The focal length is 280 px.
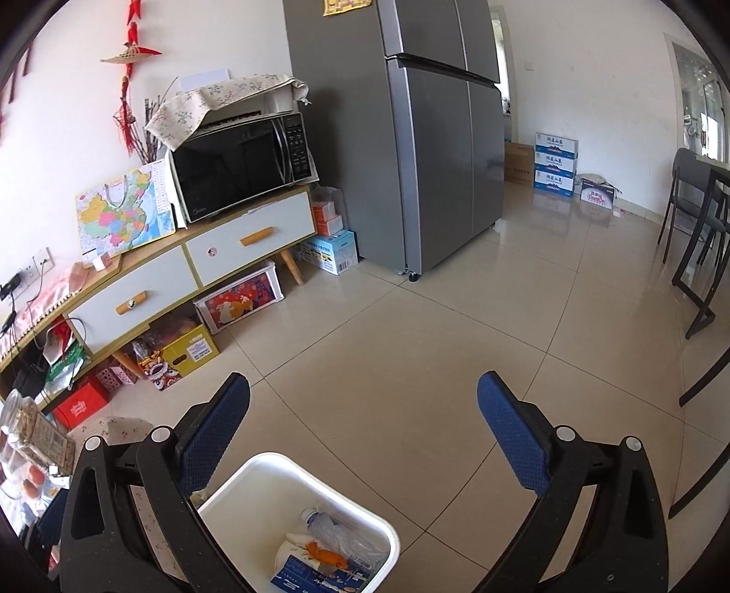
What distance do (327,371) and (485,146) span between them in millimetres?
1165

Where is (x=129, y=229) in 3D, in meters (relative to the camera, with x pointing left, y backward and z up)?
(0.827, -0.708, 0.239)

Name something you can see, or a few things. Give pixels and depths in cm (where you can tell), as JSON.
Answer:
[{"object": "grey fridge", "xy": [411, 136], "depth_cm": 75.7}, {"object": "dark chair", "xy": [690, 172]}, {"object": "bin", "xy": [274, 465], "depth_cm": 31.1}]

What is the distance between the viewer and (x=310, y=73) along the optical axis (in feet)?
2.838

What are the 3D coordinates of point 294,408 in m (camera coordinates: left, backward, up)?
(0.184, -0.678, -0.286)

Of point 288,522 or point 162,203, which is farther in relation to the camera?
point 162,203

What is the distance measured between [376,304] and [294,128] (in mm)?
679

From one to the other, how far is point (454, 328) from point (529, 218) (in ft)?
3.936

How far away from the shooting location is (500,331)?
0.806 meters

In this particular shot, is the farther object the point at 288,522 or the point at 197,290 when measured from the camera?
the point at 197,290

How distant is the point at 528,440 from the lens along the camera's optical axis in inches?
2.59

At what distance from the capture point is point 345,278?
1.169 m

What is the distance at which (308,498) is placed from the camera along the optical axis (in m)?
0.384

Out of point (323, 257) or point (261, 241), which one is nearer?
point (261, 241)

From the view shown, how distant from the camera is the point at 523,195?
6.440 ft

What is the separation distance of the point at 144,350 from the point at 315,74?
47.64 inches

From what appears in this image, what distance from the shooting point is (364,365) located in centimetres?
77.7

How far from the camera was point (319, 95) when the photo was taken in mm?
897
